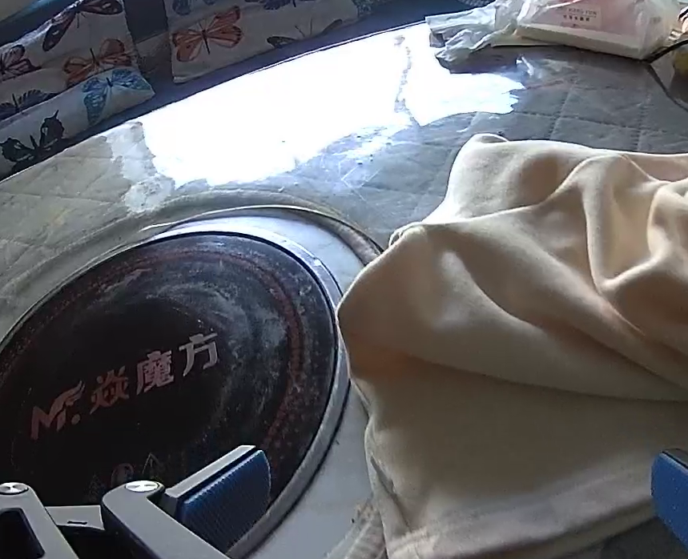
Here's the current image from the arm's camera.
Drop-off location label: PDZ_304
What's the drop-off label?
The drop-off label is PDZ_304.
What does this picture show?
A cream cloth lies beside a round black plate on a shiny covered table, with blue-padded gripper fingers at the bottom edge.
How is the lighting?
Bright glare, with darker areas around it
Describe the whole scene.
A table with a quilted pattern under a glossy cover has a round black plate with Chinese lettering set into it, and a rumpled cream cloth lies to the right. A plastic-wrapped packet sits at the far edge, and butterfly-patterned fabric is visible behind the table. Parts of a gripper with blue pads show at the bottom.
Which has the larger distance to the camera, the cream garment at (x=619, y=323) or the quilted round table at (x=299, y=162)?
The quilted round table is further away.
